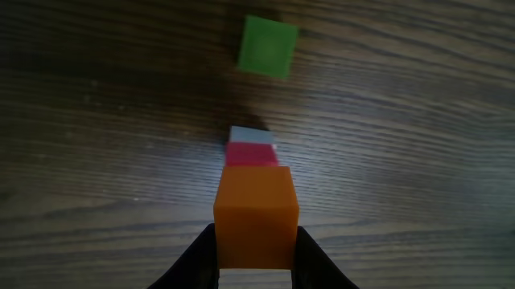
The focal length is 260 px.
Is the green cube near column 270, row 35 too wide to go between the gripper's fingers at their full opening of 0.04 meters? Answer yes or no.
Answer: No
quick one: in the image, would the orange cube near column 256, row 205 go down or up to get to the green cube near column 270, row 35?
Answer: up
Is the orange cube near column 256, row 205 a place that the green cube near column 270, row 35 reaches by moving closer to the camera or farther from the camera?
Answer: closer
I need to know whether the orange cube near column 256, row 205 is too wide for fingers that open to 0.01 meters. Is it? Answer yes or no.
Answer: Yes
